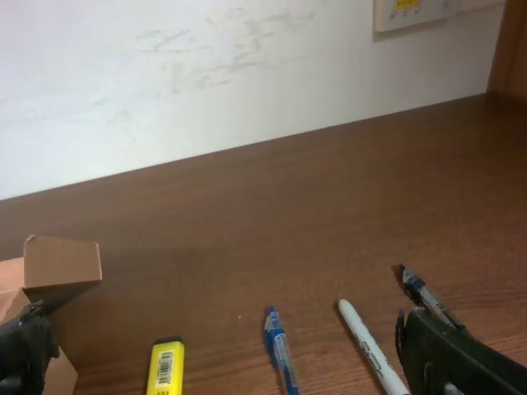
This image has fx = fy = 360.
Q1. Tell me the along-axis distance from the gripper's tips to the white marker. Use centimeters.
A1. Measured along the approach axis, the fingertips are short of the white marker by 11.0 centimeters.

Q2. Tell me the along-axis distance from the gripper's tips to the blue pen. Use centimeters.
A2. Measured along the approach axis, the fingertips are short of the blue pen by 13.4 centimeters.

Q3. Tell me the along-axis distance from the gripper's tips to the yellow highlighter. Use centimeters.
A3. Measured along the approach axis, the fingertips are short of the yellow highlighter by 11.0 centimeters.

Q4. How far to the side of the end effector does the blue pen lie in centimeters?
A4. The left-right offset of the blue pen with respect to the end effector is 3.7 centimeters to the right.

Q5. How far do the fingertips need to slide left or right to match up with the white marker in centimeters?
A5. The lateral shift required before the jaws line up with the white marker is 10.3 centimeters to the right.

